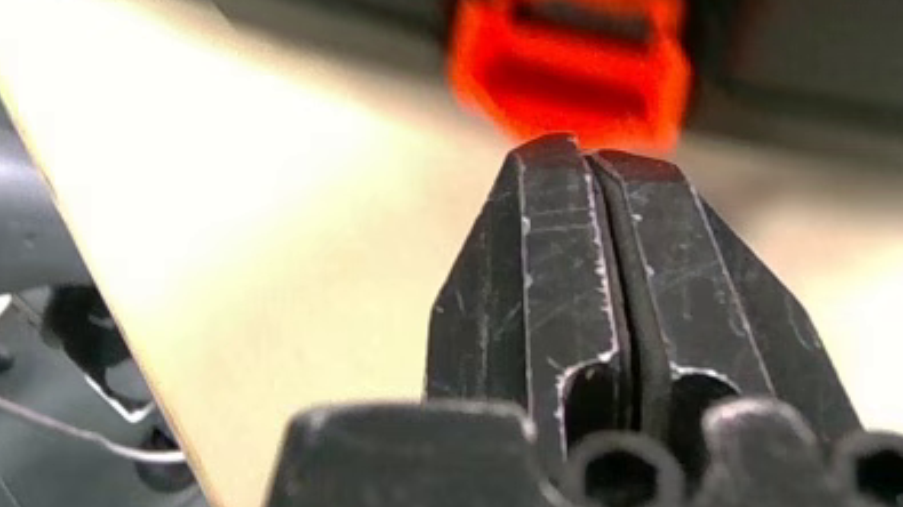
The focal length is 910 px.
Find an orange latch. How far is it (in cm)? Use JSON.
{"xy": [568, 46], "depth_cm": 10.8}
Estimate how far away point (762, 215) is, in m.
0.149
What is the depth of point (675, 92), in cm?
10.9
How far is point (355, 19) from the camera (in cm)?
12.3
